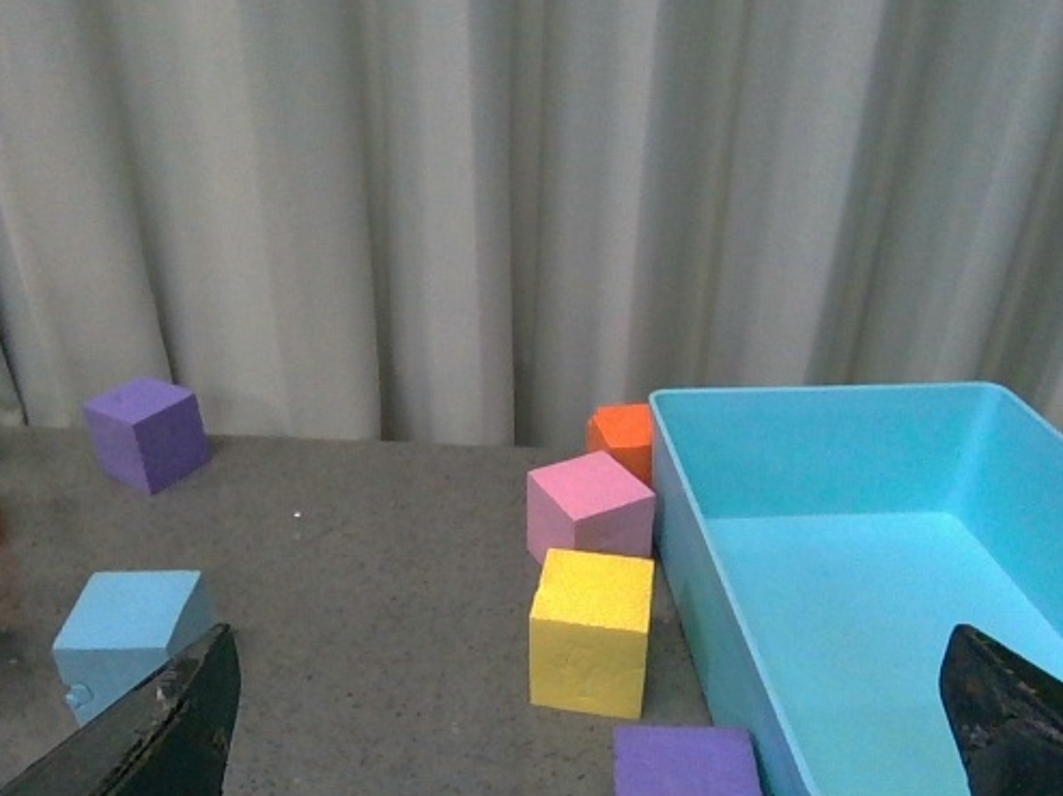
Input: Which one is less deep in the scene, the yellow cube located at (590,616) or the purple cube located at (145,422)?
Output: The yellow cube sits closer.
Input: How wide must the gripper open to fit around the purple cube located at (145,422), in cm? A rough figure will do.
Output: My estimate is 8 cm.
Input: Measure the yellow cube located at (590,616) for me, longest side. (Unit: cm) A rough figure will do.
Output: 8 cm.
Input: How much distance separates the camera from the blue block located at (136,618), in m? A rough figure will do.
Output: It's about 0.43 m away.
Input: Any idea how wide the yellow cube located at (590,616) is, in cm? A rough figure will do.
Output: It's about 6 cm across.
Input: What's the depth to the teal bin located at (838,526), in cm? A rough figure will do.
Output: Close to 60 cm.
